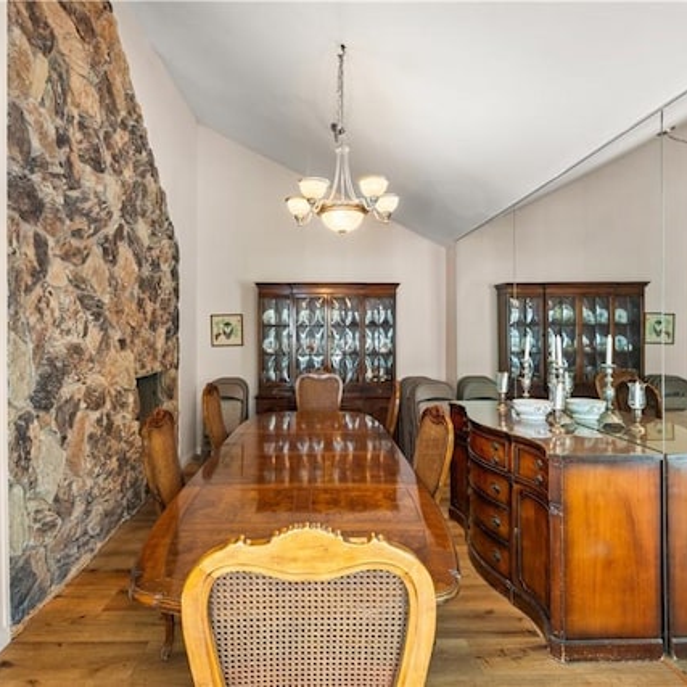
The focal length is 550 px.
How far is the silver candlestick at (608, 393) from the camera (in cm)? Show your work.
Endpoints: (603, 363), (615, 431)
Physical size: about 37.8 cm
Size in the image = sqrt((615 - 603)^2 + (431 - 363)^2) = 69 px
Depth = focal length * physical size / size in the image = 550 * 37.8 / 69 = 301.3 cm
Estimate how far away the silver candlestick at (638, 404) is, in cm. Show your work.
Endpoints: (637, 379), (637, 434)
Physical size: about 28.7 cm
Size in the image = 434 - 379 = 55 px
Depth = focal length * physical size / size in the image = 550 * 28.7 / 55 = 287.0 cm
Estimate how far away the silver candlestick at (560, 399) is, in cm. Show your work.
Endpoints: (560, 365), (560, 433)
Physical size: about 38.0 cm
Size in the image = 433 - 365 = 68 px
Depth = focal length * physical size / size in the image = 550 * 38.0 / 68 = 307.4 cm
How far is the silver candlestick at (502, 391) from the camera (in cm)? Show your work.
Endpoints: (503, 371), (502, 416)
Physical size: about 33.9 cm
Size in the image = sqrt((503 - 502)^2 + (416 - 371)^2) = 45 px
Depth = focal length * physical size / size in the image = 550 * 33.9 / 45 = 414.3 cm
